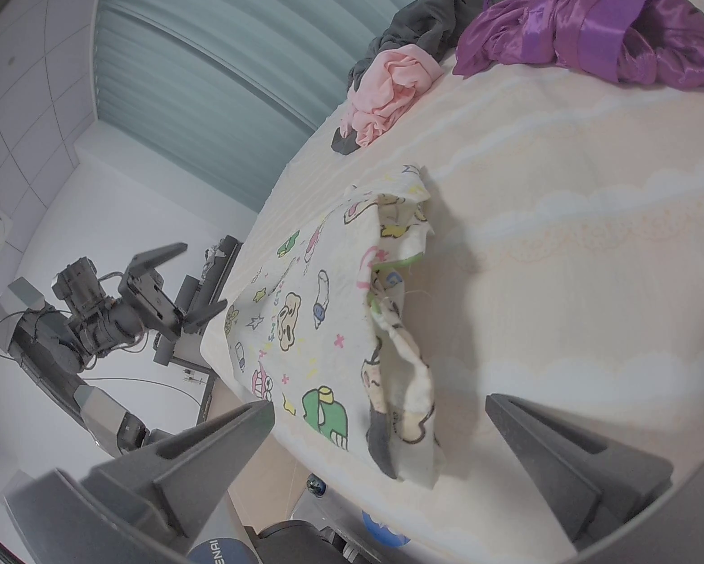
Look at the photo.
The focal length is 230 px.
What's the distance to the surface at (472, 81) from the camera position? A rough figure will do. 196 millimetres
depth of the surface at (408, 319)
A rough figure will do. 136 millimetres
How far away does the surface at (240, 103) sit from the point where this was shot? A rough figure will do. 1508 millimetres
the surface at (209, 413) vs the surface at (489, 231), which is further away the surface at (209, 413)
